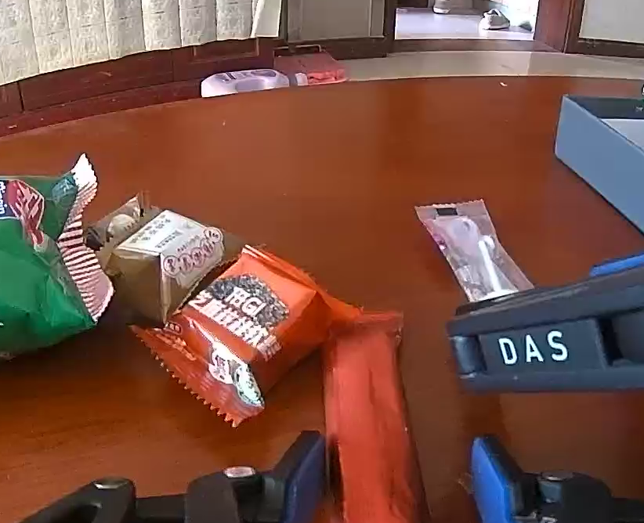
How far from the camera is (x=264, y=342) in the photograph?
0.187m

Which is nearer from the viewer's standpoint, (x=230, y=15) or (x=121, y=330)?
(x=121, y=330)

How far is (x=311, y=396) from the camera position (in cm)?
19.3

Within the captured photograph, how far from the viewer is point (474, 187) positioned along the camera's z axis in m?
0.319

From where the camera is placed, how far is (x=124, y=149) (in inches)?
14.95

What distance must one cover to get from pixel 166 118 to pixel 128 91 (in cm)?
152.9

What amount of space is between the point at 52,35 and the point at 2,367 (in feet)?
5.690

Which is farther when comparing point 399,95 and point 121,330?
point 399,95

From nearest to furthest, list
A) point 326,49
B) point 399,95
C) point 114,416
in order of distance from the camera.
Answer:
1. point 114,416
2. point 399,95
3. point 326,49

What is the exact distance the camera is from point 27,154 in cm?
38.9

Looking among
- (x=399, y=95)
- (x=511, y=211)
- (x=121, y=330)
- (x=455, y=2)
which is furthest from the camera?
(x=455, y=2)

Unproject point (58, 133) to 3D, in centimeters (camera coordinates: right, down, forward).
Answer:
(-20.8, -10.2, 41.7)

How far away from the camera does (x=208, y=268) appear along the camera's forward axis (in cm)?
22.6

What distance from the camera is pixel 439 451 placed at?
0.563ft

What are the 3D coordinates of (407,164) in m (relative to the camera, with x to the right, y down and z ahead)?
(0.051, -0.059, 0.345)

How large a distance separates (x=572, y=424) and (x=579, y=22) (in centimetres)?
293.1

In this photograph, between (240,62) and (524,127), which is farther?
(240,62)

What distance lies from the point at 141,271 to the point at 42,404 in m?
0.063

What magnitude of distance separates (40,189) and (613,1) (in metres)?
3.080

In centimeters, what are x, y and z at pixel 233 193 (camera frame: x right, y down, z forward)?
(-4.9, -3.8, 31.9)

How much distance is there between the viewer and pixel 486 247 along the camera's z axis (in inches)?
9.86

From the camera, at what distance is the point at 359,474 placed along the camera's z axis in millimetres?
146

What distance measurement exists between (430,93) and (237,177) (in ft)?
0.667
